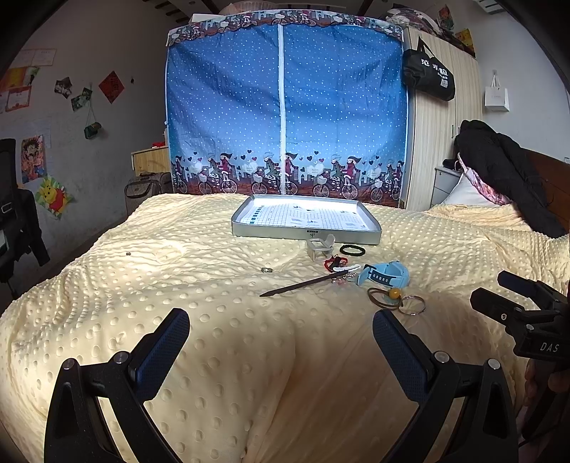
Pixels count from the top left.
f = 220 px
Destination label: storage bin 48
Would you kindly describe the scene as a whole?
A bed with a pale yellow, textured cover fills most of the view, and a shallow tray, a dark stick and several ring-shaped items rest upon it. Behind the bed, a blue patterned fabric hangs beside a light striped wooden cupboard, and colourful decorations are fixed to the grey wall on the left. Black gripper jaws are visible in the foreground, and a hand is partly visible at the right edge.
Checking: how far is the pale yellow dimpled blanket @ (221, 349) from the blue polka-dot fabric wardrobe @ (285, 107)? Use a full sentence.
Going straight from the pale yellow dimpled blanket @ (221, 349) to the blue polka-dot fabric wardrobe @ (285, 107) covers 124.7 centimeters.
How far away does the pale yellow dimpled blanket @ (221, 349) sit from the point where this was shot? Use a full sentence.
Measured from the camera, the pale yellow dimpled blanket @ (221, 349) is 18.7 centimeters away.
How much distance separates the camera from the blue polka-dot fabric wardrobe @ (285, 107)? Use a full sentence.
The blue polka-dot fabric wardrobe @ (285, 107) lies at roughly 105.5 centimeters from the camera.
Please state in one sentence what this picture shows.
The picture shows a bedroom in which a shallow tray and several small items lie on a bed with a pale yellow cover, with black gripper jaws in the foreground.
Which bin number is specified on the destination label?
The label specifies bin 48.
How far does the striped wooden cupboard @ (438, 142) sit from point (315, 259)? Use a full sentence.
The segment joining point (315, 259) and the striped wooden cupboard @ (438, 142) has a length of 142.1 centimeters.
